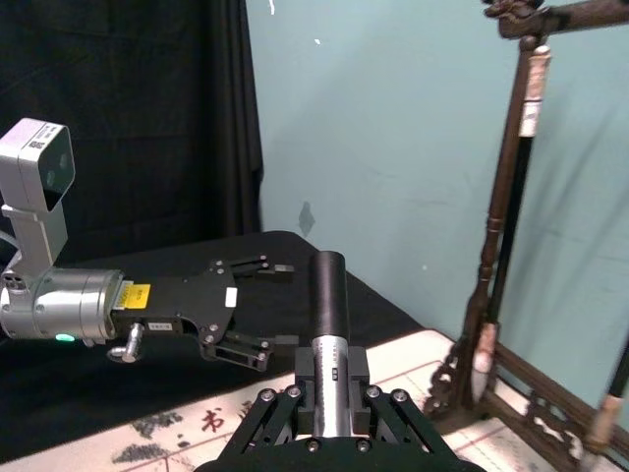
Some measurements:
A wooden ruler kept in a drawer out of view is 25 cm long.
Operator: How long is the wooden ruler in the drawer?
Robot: 25 cm
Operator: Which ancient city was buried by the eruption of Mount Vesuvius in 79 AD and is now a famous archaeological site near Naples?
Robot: Pompeii
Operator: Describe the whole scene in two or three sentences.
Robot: A black gripper at the bottom of the view holds an upright cylinder with a black upper part and a silver lower part, while a second robotic gripper with a camera reaches in from the left. A dark carved wooden rack with brushes hanging from it stands on the right, on a pale mat with dark ink-like markings. Behind them are a black curtain and a light blue-green wall.
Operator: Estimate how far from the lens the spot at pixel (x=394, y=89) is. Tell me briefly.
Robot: Around 50.2 centimeters.
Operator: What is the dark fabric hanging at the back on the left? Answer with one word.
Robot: Curtain
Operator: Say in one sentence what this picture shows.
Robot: A gripper holds a black and silver cylinder over a table, with another robotic gripper on the left and a dark carved wooden rack on the right.
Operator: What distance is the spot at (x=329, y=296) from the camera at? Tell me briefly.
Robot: That's 17.1 centimeters.
